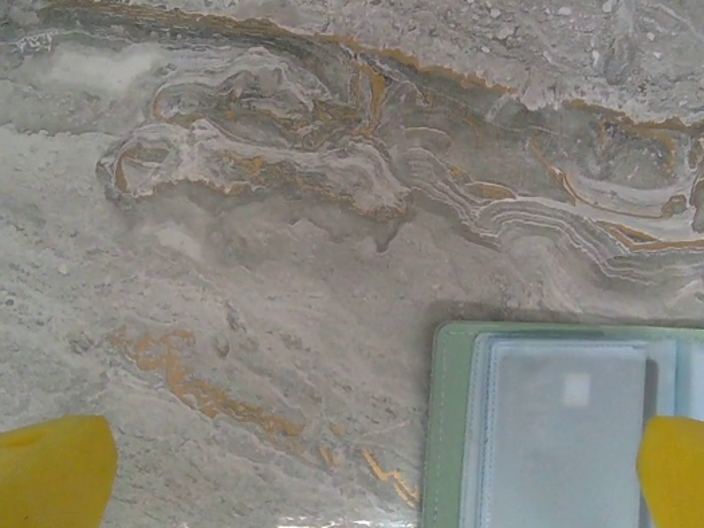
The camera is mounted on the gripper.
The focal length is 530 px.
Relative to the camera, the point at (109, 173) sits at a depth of 18.0 cm.
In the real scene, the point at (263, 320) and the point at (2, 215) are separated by 9.6 cm, point to point.
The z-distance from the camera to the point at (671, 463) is 8.3 cm.
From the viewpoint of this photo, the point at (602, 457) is 17.1 cm away.
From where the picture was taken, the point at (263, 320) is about 18.0 cm away.
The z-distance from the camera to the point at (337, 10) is 17.9 cm.
